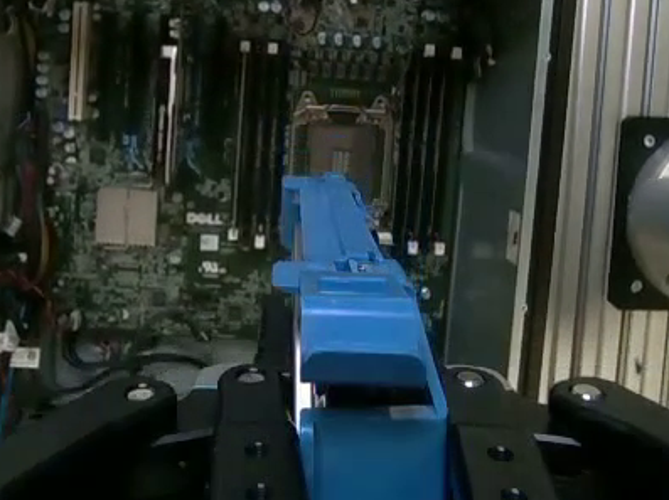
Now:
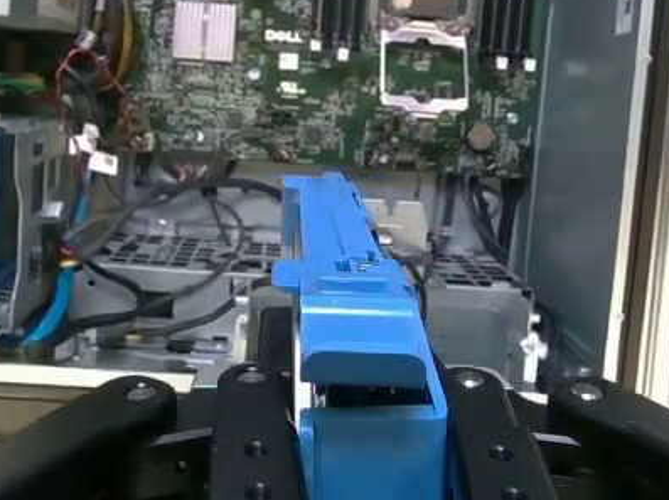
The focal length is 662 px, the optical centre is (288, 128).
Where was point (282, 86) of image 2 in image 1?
[203, 266]
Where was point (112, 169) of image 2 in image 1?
[34, 361]
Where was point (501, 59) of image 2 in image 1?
[412, 244]
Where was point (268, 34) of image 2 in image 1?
[190, 217]
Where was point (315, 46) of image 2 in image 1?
[234, 232]
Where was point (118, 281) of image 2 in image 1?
hidden
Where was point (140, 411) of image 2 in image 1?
on the gripper
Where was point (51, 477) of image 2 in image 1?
on the gripper
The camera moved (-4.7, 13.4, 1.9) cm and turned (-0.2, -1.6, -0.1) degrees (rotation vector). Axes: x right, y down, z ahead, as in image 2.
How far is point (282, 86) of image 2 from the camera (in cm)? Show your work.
Match in image 1: (203, 266)
Lens distortion: small
Corrected for the turn = (203, 266) rotated by (0.2, 1.6, 0.1) degrees = (222, 263)
Shift in y = 263 - 86 = 177 px
Pixels from centre = 263 - 128 = 135 px
Depth = (focal length * move down - pixels from centre * move ahead) / shift = (662 * 13.4 - 135 * 1.9) / 177 = (8870.8 - 256.5) / 177 = 8614.3 / 177 = 48.7 cm
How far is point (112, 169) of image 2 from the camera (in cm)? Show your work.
Match in image 1: (34, 361)
Lens distortion: small
Corrected for the turn = (34, 361) rotated by (0.2, 1.6, 0.1) degrees = (55, 356)
Shift in y = 356 - 169 = 187 px
Pixels from centre = 356 - 128 = 228 px
Depth = (focal length * move down - pixels from centre * move ahead) / shift = (662 * 13.4 - 228 * 1.9) / 187 = (8870.8 - 433.2) / 187 = 8437.6 / 187 = 45.1 cm
